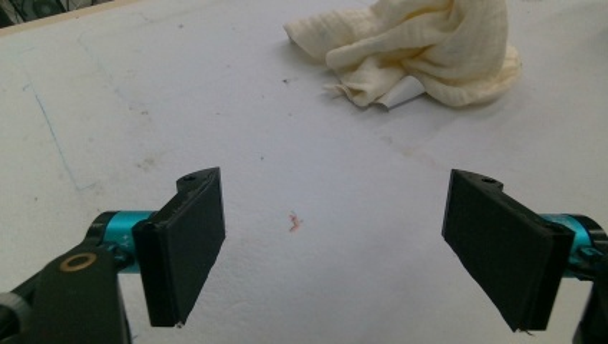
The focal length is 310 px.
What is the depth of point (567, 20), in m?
0.34
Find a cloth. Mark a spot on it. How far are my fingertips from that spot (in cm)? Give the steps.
Where the fingertips would meet: pixel (330, 192), depth ≈ 11.4 cm
Cloth: pixel (422, 55), depth ≈ 24.5 cm
Forward = object depth - fingertip depth = 24.5 - 11.4 = 13.1 cm
Right of the fingertips ≈ 8.4 cm
Down from the fingertips ≈ -10.0 cm
Total distance = sqrt(forward^2 + right^2 + down^2) = sqrt(13.1^2 + 8.4^2 + (-10.0)^2) = 18.5 cm
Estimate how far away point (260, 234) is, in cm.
17.3
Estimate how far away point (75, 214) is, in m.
0.18
